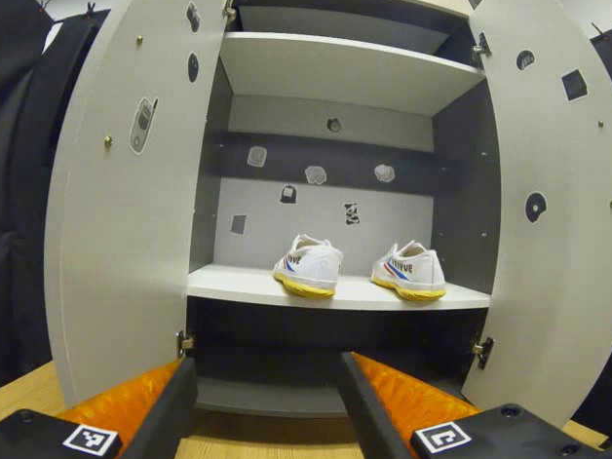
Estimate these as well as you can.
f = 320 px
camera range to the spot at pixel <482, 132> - 47 cm.
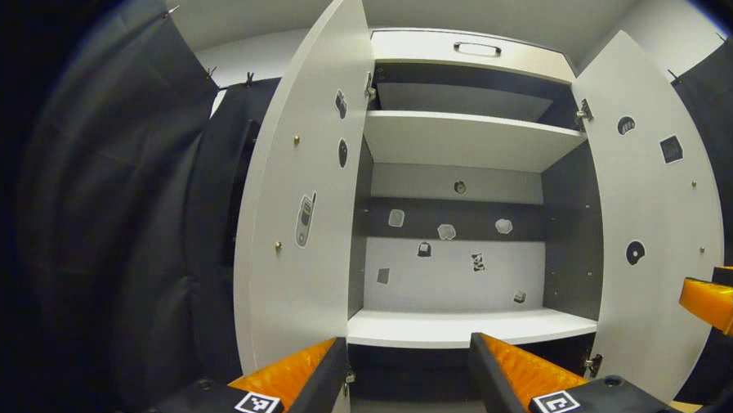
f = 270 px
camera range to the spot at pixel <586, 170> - 39 cm.
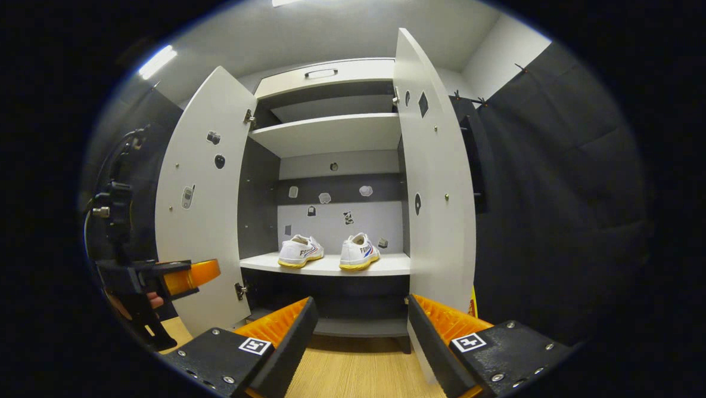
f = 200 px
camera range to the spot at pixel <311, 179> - 77 cm.
